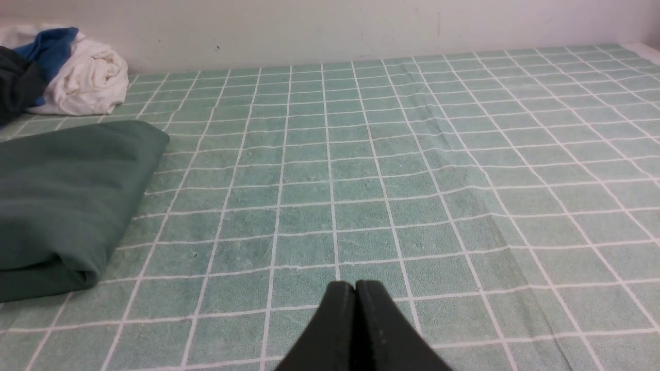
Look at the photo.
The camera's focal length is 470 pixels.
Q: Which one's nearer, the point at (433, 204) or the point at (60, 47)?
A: The point at (433, 204)
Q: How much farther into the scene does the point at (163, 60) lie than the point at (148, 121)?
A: ~0.150 metres
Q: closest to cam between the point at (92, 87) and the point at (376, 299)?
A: The point at (376, 299)
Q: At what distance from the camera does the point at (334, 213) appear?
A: ~0.404 metres
